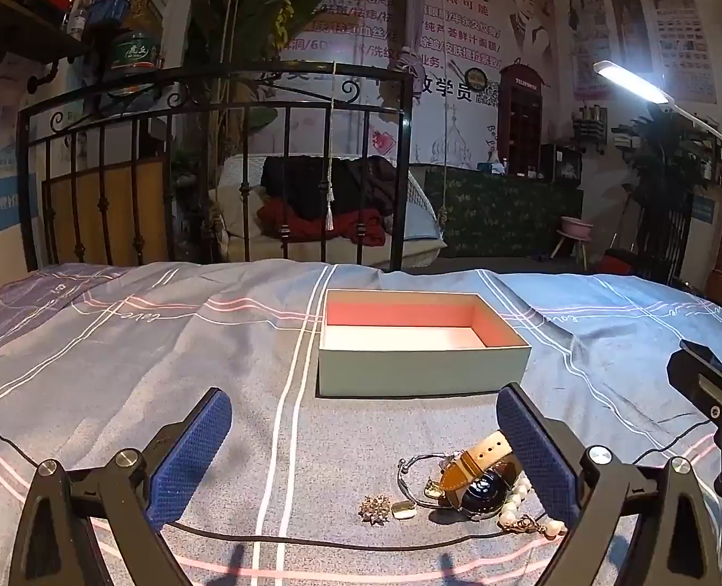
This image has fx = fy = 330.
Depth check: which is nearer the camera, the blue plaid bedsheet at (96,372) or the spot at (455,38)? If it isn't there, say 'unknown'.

blue plaid bedsheet at (96,372)

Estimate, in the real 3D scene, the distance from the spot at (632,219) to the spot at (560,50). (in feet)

6.9

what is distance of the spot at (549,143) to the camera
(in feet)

9.4

